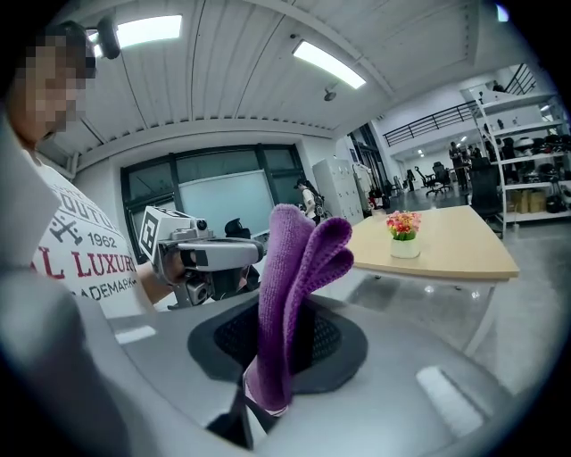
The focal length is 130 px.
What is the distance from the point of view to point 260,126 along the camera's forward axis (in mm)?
2283

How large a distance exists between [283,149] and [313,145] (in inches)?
30.79

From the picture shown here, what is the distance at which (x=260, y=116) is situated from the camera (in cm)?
215.4

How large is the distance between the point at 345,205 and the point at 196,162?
10.237 ft

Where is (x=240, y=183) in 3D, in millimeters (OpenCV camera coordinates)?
(-824, -846, 2476)

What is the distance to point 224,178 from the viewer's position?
2336 millimetres

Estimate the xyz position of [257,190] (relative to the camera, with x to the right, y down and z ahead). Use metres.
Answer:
(-0.515, -0.733, 2.625)

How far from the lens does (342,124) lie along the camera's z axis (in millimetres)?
3028

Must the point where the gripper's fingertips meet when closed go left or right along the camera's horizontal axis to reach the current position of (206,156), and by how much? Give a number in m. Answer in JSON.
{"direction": "left", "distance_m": 1.470}

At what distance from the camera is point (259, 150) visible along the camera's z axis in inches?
106.62

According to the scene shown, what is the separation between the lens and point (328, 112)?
2430 mm

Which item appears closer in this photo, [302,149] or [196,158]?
[196,158]

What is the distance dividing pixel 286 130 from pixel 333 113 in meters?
1.201

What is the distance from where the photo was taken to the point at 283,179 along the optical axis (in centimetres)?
295.1

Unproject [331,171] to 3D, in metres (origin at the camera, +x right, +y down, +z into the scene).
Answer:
(1.014, -1.165, 2.633)

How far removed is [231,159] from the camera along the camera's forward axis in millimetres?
2463

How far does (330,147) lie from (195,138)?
3.329 m

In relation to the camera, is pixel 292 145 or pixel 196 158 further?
pixel 292 145

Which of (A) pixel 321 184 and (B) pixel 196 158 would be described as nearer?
(B) pixel 196 158

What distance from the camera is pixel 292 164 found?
3.151 metres

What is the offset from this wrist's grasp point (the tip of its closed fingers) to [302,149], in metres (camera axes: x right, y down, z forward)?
(0.488, -1.949, 2.904)

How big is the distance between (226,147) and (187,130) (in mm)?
872

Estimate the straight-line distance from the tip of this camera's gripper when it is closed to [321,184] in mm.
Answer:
3150

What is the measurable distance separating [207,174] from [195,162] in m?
0.349
